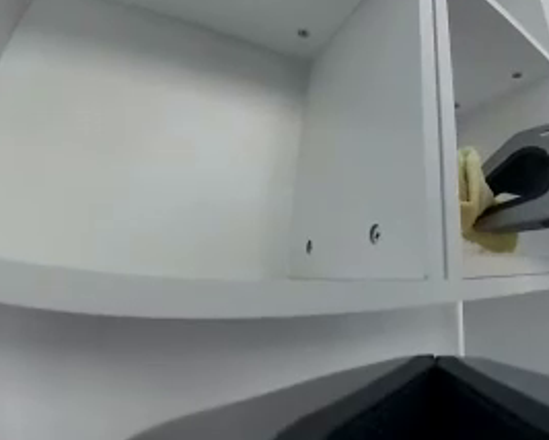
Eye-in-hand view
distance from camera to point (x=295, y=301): 14cm
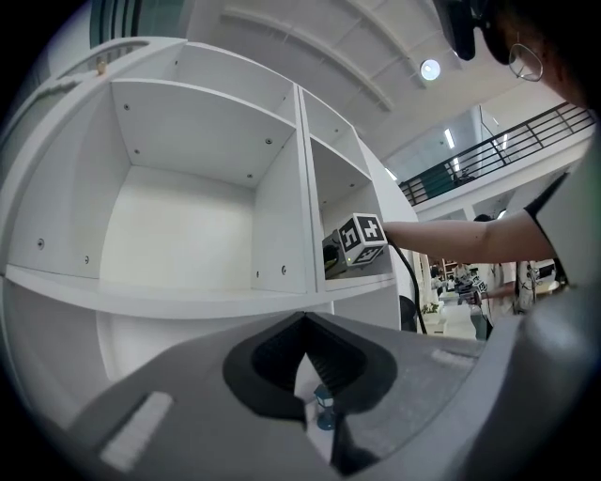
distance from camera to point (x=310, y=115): 43cm
